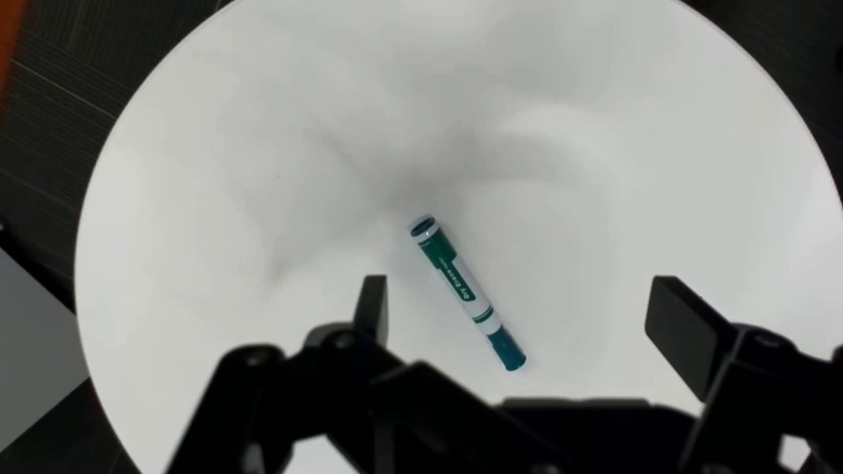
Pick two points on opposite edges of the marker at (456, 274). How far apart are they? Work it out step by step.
Real size ≈ 14.4 cm
Edge pixels: (417, 219), (522, 366)
Apparent size = √((522 - 417)² + (366 - 219)²) = 181 px
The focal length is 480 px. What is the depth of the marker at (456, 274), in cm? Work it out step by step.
Distance = focal length × real size / apparent size = 480 × 14.4 / 181 = 38.2 cm
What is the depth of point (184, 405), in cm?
41.9
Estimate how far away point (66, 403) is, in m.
1.29
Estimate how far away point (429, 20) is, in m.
0.30
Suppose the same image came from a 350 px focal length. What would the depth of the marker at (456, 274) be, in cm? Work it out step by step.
Distance = focal length × real size / apparent size = 350 × 14.4 / 181 = 27.8 cm
